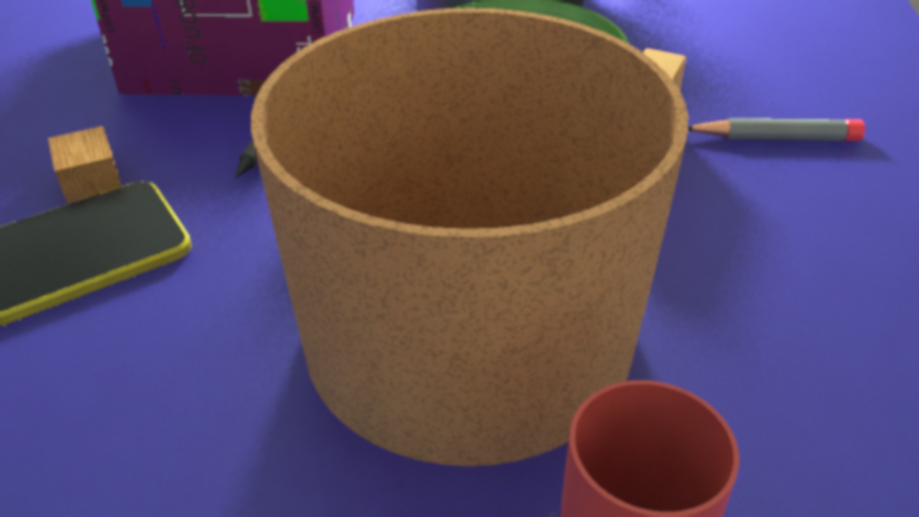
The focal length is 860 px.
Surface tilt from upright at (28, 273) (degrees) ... 90 degrees
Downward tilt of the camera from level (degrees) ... 41 degrees
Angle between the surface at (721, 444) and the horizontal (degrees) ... 90 degrees
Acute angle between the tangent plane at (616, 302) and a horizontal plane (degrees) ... 88 degrees
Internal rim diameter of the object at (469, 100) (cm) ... 15.9 centimetres
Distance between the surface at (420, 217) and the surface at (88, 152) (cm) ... 20.0 centimetres
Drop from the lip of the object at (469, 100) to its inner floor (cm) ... 12.3 centimetres
